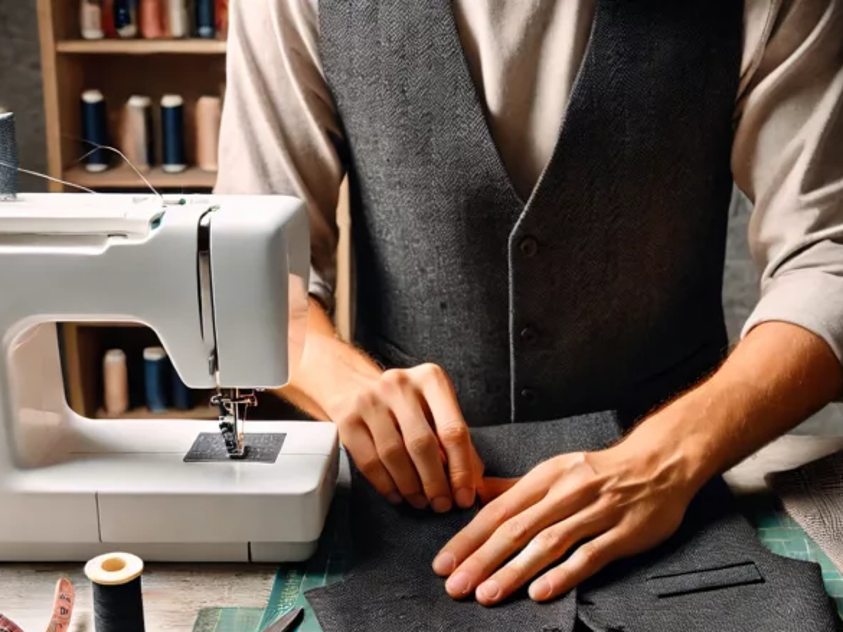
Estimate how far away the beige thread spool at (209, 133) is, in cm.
368.8
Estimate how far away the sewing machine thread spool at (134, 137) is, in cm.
370.7
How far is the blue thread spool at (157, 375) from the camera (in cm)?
384.8
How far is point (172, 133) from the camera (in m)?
3.67
